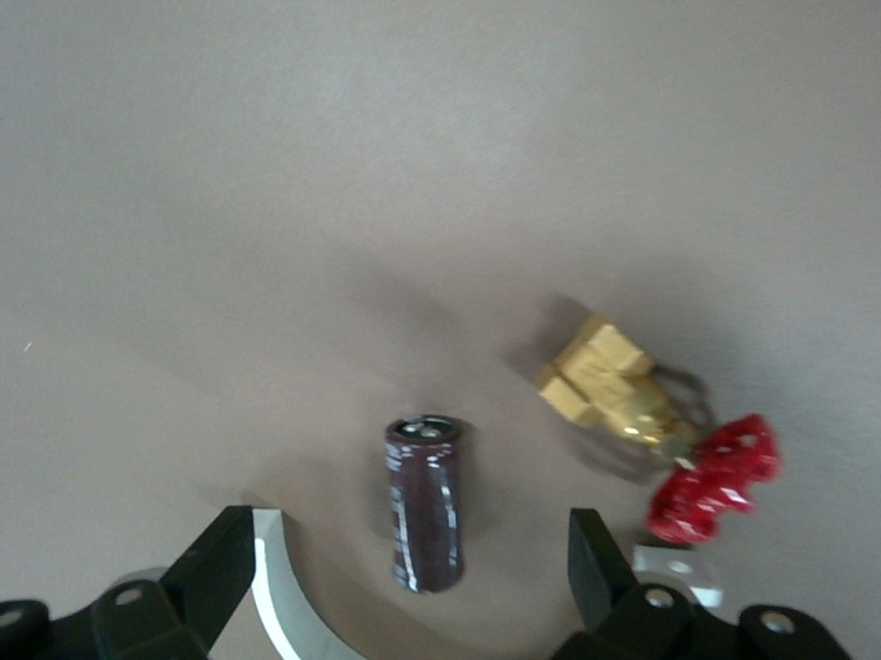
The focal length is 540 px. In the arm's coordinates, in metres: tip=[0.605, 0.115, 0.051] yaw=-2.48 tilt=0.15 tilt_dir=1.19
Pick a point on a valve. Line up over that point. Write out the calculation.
Valve: at (647, 413)
Where the gripper would land: (428, 491)
Error right in the image ≈ 0.076 m
Error up in the image ≈ 0.032 m
Image right, in the arm's axes = (cos(yaw), sin(yaw)) = (cos(-2.48), sin(-2.48)) = (-0.789, -0.614)
Image up, in the arm's axes = (-sin(yaw), cos(yaw)) = (0.614, -0.789)
Move = error right * image right + error up * image up = 0.076 * (-0.789, -0.614) + 0.032 * (0.614, -0.789) = (-0.040, -0.072) m
Goal = tip + move = (0.605, 0.115) + (-0.040, -0.072) = (0.565, 0.043) m
Distance to move = sqrt((-0.040)^2 + (-0.072)^2) = 0.082 m
Lined up already (within 0.02 m)? 0.082 >= 0.02, so no
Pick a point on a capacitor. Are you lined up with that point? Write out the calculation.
Capacitor: at (426, 503)
Where the gripper would land: (428, 491)
Error right in the image ≈ -0.001 m
Error up in the image ≈ -0.004 m
Image right, in the arm's axes = (cos(yaw), sin(yaw)) = (cos(-2.48), sin(-2.48)) = (-0.789, -0.614)
Image up, in the arm's axes = (-sin(yaw), cos(yaw)) = (0.614, -0.789)
Move = error right * image right + error up * image up = -0.001 * (-0.789, -0.614) + (-0.004) * (0.614, -0.789) = (-0.002, 0.004) m
Goal = tip + move = (0.605, 0.115) + (-0.002, 0.004) = (0.603, 0.119) m
Distance to move = sqrt((-0.002)^2 + 0.004^2) = 0.004 m
Lined up (within 0.02 m)? 0.004 < 0.02, so yes
